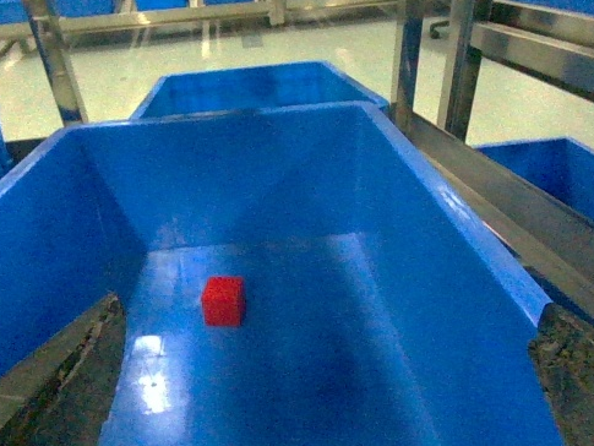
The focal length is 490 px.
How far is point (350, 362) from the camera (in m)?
0.43
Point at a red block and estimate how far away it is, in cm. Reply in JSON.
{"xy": [223, 302], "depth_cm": 47.4}
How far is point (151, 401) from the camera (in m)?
0.41
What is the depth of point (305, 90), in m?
0.98
